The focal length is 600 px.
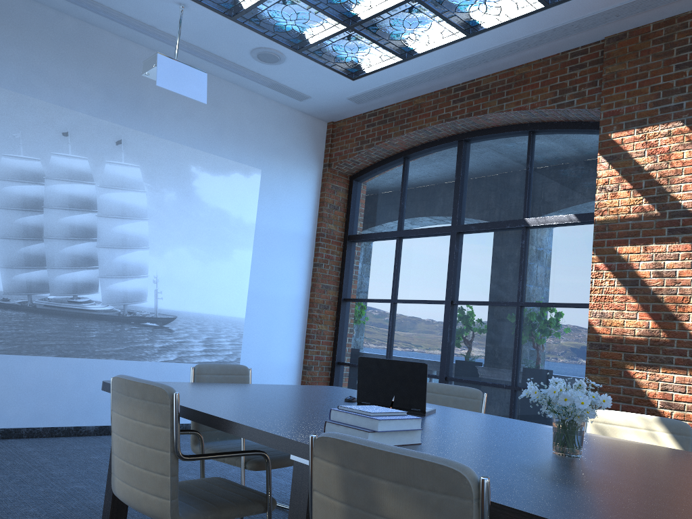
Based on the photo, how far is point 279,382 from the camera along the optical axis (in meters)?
7.40

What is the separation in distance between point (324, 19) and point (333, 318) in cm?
377

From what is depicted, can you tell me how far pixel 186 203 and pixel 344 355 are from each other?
281 cm

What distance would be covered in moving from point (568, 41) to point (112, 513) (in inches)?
203

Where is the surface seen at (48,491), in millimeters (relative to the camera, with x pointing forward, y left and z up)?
(3926, 1947, -1365)

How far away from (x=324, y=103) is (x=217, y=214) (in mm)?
1906

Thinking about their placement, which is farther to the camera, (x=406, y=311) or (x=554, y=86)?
(x=406, y=311)

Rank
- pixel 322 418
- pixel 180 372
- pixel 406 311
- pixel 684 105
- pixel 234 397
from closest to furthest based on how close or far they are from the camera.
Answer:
pixel 322 418
pixel 234 397
pixel 684 105
pixel 180 372
pixel 406 311

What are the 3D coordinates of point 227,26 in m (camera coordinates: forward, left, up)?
(5.65, 1.12, 2.43)

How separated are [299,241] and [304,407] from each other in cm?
472

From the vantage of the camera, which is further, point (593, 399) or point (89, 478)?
point (89, 478)

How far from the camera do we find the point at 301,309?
300 inches

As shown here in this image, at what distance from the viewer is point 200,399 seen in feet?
9.71

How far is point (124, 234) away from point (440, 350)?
359cm

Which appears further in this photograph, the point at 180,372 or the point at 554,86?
the point at 180,372

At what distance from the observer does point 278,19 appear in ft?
18.0

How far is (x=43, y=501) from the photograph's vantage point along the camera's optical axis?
371 centimetres

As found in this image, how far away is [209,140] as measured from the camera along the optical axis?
676 centimetres

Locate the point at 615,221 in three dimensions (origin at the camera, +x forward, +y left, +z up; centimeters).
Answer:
(493, -222, 51)

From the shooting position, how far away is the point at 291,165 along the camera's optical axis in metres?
7.54

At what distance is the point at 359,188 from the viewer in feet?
26.3

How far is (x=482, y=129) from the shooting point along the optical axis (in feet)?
21.5

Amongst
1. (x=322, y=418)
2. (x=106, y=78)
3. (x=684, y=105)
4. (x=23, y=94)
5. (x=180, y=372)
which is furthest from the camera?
(x=180, y=372)
